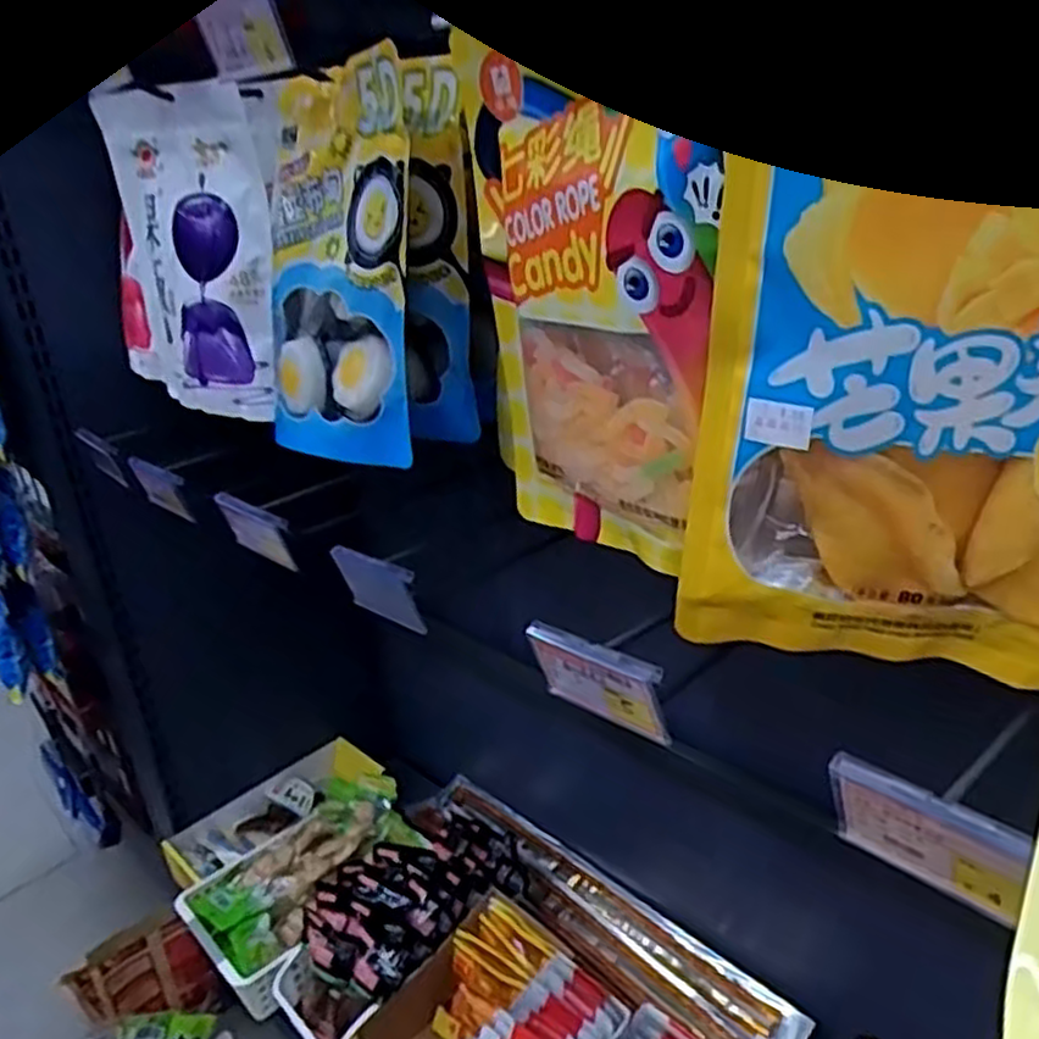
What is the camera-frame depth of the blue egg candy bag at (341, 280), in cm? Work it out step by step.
Edges: (354, 54), (360, 464)
Actual size across the line of sight ≈ 24.0 cm
Size in pixels = √((360 − 354)² + (464 − 54)²) = 410 px
Focal length ≈ 870 px
Depth = focal length × actual size / size in pixels = 870 × 24.0 / 410 = 50.9 cm
